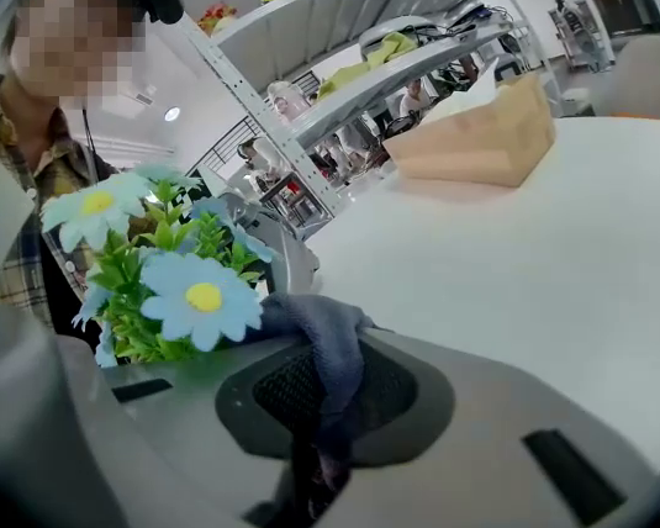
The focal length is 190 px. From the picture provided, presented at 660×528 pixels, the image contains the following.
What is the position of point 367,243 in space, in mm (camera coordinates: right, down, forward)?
(51, -28, 252)

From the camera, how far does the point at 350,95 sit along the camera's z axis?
0.427 meters

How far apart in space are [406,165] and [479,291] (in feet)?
0.841

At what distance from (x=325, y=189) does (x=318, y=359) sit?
0.532 metres

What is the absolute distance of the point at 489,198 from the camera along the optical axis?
0.459ft

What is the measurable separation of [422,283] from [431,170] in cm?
18.6

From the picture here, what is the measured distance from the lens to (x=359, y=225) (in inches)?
12.46

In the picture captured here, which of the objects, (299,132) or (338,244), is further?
(299,132)

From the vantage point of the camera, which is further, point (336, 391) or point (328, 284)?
point (328, 284)

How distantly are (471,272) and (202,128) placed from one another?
7.817 metres

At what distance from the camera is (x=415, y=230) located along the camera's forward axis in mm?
196

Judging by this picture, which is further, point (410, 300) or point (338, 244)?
point (338, 244)

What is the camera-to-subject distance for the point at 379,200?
33.3 centimetres

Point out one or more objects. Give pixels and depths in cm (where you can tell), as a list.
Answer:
- dark grey-blue cloth [321,341]: 8.8 cm
- flowers [173,268]

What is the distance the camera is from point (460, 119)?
4.66 inches

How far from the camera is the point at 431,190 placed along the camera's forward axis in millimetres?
226

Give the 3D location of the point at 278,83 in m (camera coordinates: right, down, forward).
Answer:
(-0.178, -0.571, 0.425)

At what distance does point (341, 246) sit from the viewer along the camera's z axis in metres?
0.306
